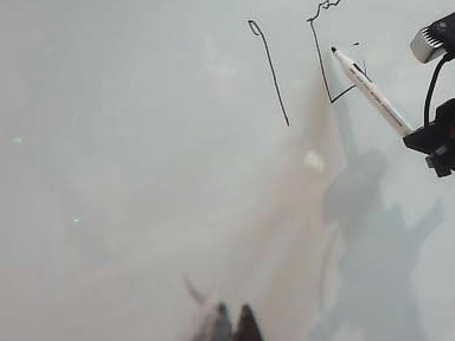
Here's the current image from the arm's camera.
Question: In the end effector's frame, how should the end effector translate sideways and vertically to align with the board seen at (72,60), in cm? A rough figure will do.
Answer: Left by 18 cm, down by 12 cm.

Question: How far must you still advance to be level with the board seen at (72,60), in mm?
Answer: Around 379 mm.

